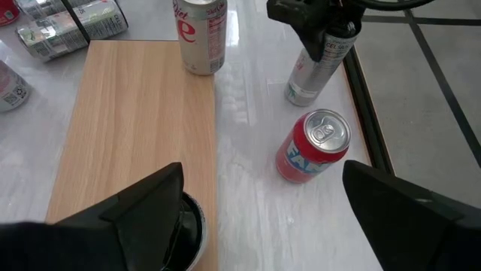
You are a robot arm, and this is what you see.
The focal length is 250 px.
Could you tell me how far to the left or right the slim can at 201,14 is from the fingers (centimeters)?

left 5.7 cm

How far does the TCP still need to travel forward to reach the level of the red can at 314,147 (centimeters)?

14.5 cm

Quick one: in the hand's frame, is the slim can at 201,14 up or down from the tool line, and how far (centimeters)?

up 8.6 cm

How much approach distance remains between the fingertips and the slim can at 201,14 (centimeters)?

21.0 cm

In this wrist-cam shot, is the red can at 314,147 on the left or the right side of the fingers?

right

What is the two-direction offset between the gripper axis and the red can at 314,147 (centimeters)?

right 6.7 cm, down 4.8 cm

